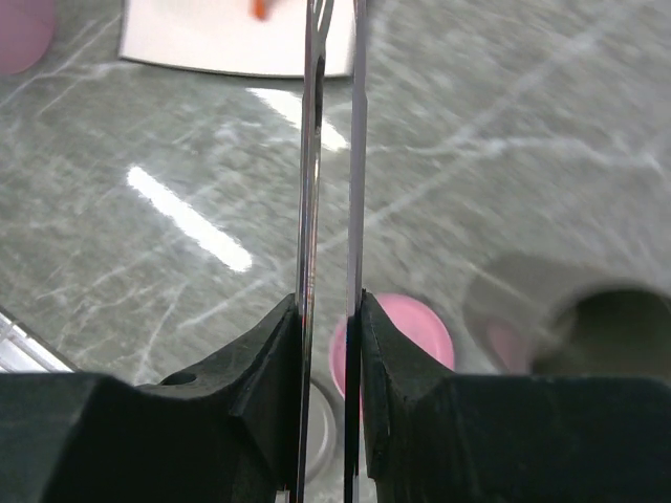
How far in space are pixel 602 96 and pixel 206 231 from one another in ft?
1.28

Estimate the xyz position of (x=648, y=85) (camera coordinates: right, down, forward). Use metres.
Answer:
(0.274, -0.147, 0.366)

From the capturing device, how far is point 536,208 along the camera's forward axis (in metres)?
0.38

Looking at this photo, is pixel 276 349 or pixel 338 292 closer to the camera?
pixel 276 349

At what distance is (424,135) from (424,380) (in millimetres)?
342

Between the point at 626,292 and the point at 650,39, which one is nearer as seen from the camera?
the point at 626,292

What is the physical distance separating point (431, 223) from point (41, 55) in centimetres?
41.1

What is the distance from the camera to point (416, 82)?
0.38m

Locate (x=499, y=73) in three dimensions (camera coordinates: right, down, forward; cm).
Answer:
(14.2, -16.0, 37.4)

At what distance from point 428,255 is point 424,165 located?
0.09 m

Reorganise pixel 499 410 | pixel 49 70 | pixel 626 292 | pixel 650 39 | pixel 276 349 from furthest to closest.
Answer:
pixel 49 70, pixel 650 39, pixel 626 292, pixel 276 349, pixel 499 410

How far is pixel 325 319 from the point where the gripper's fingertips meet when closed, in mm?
261

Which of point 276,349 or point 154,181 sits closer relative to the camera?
point 276,349

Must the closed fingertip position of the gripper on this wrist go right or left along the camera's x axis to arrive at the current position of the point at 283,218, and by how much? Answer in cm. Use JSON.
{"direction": "left", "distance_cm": 5.2}

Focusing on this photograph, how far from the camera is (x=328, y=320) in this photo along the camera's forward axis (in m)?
0.40

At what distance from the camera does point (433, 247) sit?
1.285ft

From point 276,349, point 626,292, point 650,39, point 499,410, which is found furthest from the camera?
point 650,39

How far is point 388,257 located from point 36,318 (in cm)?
37.0

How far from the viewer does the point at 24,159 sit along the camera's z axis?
0.41m

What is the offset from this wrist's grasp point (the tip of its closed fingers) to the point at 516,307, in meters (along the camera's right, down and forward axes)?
(0.123, 0.021, 0.131)

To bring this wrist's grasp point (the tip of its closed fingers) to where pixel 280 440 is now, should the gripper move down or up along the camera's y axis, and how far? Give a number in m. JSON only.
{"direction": "down", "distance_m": 0.027}

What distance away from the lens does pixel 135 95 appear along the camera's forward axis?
0.40 metres

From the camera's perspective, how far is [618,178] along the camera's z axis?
1.231ft

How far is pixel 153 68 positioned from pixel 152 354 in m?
0.28

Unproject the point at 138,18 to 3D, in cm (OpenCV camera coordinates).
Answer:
(-18.6, -21.0, 37.1)

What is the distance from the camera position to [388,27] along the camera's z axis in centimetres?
37.6

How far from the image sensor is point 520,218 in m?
0.38
